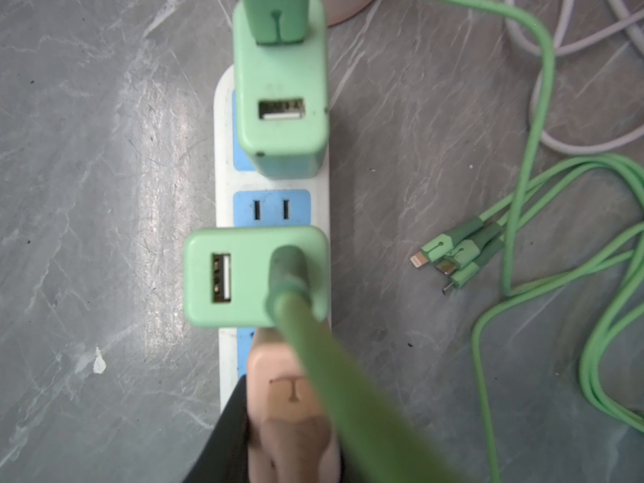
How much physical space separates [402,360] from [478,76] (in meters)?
0.15

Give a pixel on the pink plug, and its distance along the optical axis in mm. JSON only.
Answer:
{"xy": [285, 401], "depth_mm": 64}

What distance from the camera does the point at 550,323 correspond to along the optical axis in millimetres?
161

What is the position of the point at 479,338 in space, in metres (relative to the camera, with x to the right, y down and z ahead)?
(0.084, 0.049, 0.158)

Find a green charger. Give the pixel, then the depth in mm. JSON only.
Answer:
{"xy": [227, 278], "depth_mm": 71}

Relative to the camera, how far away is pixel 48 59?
0.13m

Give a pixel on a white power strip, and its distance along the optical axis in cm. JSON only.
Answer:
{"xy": [225, 200], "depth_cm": 10.9}

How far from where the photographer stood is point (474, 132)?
0.15 meters

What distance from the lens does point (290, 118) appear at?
0.231 feet

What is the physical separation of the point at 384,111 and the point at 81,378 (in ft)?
0.71

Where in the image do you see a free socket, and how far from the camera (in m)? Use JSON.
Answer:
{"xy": [271, 209], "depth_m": 0.110}

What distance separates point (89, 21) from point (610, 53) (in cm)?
27.9

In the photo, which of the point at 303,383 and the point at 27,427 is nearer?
the point at 303,383

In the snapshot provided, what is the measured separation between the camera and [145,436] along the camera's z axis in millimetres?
144

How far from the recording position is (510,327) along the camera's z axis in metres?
0.16

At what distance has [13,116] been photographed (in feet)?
0.42

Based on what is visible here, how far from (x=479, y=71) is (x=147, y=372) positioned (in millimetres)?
236

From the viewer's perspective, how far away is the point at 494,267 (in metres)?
0.16

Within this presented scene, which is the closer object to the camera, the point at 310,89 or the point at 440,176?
the point at 310,89

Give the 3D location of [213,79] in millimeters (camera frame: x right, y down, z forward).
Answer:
(-59, -82, 139)
